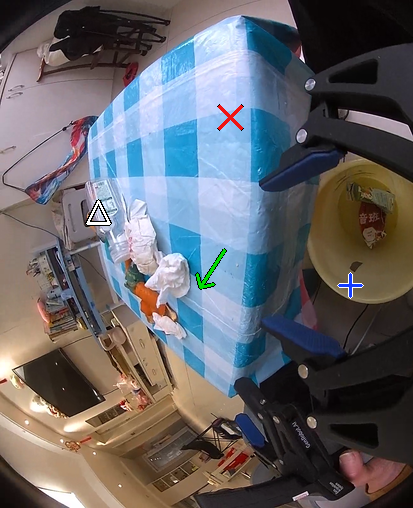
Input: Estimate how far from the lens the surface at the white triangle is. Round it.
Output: Close to 28 centimetres.
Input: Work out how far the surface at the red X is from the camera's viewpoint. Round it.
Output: Looks like 12 centimetres.
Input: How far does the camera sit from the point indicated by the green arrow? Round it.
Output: About 22 centimetres from the camera.
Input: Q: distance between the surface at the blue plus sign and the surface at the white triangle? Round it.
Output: Approximately 44 centimetres.
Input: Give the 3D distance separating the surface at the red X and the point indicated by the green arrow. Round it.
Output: Roughly 17 centimetres.
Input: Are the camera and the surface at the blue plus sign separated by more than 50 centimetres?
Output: no
